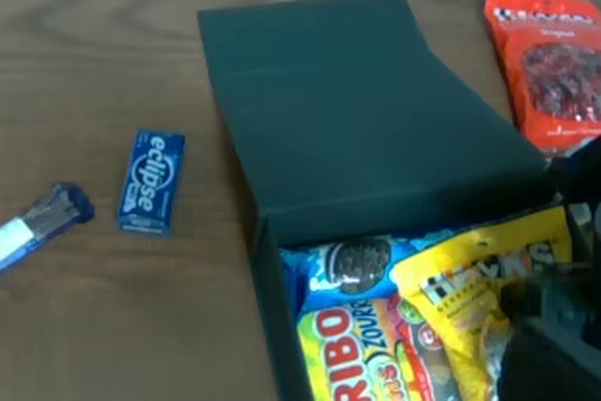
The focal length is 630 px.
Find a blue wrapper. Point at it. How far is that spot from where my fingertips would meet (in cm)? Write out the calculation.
Where the fingertips would meet: pixel (203, 349), depth ≈ 9.5 cm
Blue wrapper: pixel (151, 186), depth ≈ 45.8 cm
Ahead = object depth − fingertip depth = 45.8 − 9.5 = 36.3 cm
Right of the fingertips ≈ -4.2 cm
Down from the fingertips ≈ 0.8 cm
Total distance = √(ahead² + right² + down²) = √(36.3² + (-4.2)² + 0.8²) = 36.6 cm
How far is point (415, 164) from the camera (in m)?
0.42
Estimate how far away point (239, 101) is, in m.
0.50
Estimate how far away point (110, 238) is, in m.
0.46
